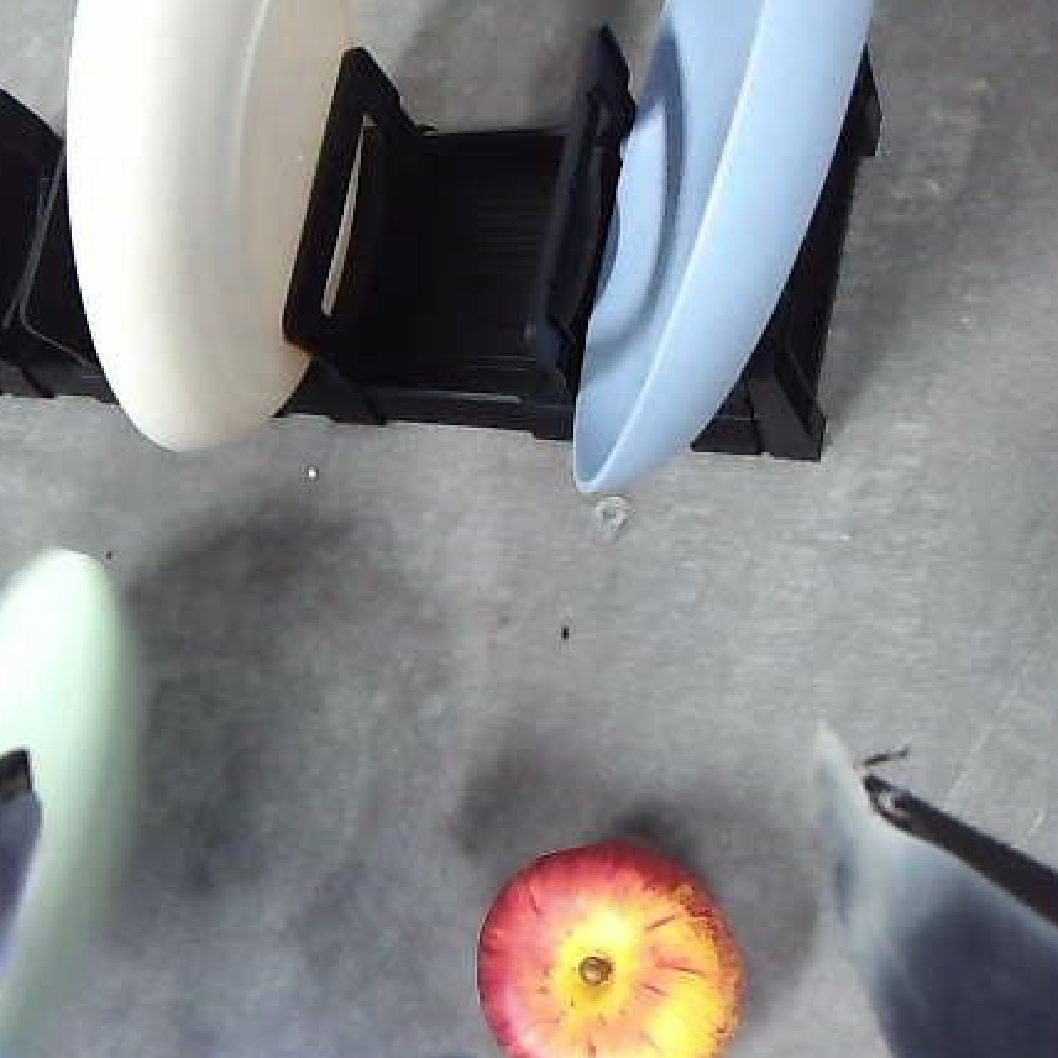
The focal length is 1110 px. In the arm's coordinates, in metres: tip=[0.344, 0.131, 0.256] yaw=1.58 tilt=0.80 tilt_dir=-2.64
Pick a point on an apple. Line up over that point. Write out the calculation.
Apple: pixel (609, 975)
Going straight down, the gripper lands at: (774, 877)
Offset right in the image: about -0.035 m
Offset up in the image: about -0.028 m
Image right, in the arm's axes = (cos(yaw), sin(yaw)) = (cos(1.58), sin(1.58)) = (-0.009, 1.000)
Image up, in the arm's axes = (-sin(yaw), cos(yaw)) = (-1.000, -0.009)
Move = offset right * image right + offset up * image up = -0.035 * (-0.009, 1.000) + (-0.028) * (-1.000, -0.009) = (0.028, -0.035) m
New position = tip + move = (0.344, 0.131) + (0.028, -0.035) = (0.372, 0.096) m
Length of the move = sqrt(0.028^2 + (-0.035)^2) = 0.045 m
Lined up to begin with (within 0.02 m)? 0.045 >= 0.02, so no
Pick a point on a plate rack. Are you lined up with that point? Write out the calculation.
Plate rack: pixel (443, 253)
Going straight down, the gripper lands at: (774, 877)
Offset right in the image: about -0.103 m
Offset up in the image: about 0.233 m
Image right, in the arm's axes = (cos(yaw), sin(yaw)) = (cos(1.58), sin(1.58)) = (-0.009, 1.000)
Image up, in the arm's axes = (-sin(yaw), cos(yaw)) = (-1.000, -0.009)
Move = offset right * image right + offset up * image up = -0.103 * (-0.009, 1.000) + 0.233 * (-1.000, -0.009) = (-0.232, -0.105) m
New position = tip + move = (0.344, 0.131) + (-0.232, -0.105) = (0.112, 0.026) m
Length of the move = sqrt((-0.232)^2 + (-0.105)^2) = 0.255 m
Lined up (within 0.02 m)? 0.255 >= 0.02, so no
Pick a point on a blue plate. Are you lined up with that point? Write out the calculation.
Blue plate: pixel (715, 201)
Going straight down, the gripper lands at: (774, 877)
Offset right in the image: about 0.027 m (as if seen from straight overhead; perspective puts the point's pixel left of the landing spot)
Offset up in the image: about 0.115 m
Image right, in the arm's axes = (cos(yaw), sin(yaw)) = (cos(1.58), sin(1.58)) = (-0.009, 1.000)
Image up, in the arm's axes = (-sin(yaw), cos(yaw)) = (-1.000, -0.009)
Move = offset right * image right + offset up * image up = 0.027 * (-0.009, 1.000) + 0.115 * (-1.000, -0.009) = (-0.115, 0.026) m
New position = tip + move = (0.344, 0.131) + (-0.115, 0.026) = (0.229, 0.157) m
Length of the move = sqrt((-0.115)^2 + 0.026^2) = 0.118 m
Lined up (within 0.02 m)? 0.118 >= 0.02, so no
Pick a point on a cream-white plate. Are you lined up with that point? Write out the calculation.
Cream-white plate: pixel (201, 179)
Going straight down, the gripper lands at: (774, 877)
Offset right in the image: about -0.100 m
Offset up in the image: about 0.164 m
Image right, in the arm's axes = (cos(yaw), sin(yaw)) = (cos(1.58), sin(1.58)) = (-0.009, 1.000)
Image up, in the arm's axes = (-sin(yaw), cos(yaw)) = (-1.000, -0.009)
Move = offset right * image right + offset up * image up = -0.100 * (-0.009, 1.000) + 0.164 * (-1.000, -0.009) = (-0.163, -0.101) m
New position = tip + move = (0.344, 0.131) + (-0.163, -0.101) = (0.181, 0.030) m
Length of the move = sqrt((-0.163)^2 + (-0.101)^2) = 0.192 m
Lined up (within 0.02 m)? 0.192 >= 0.02, so no
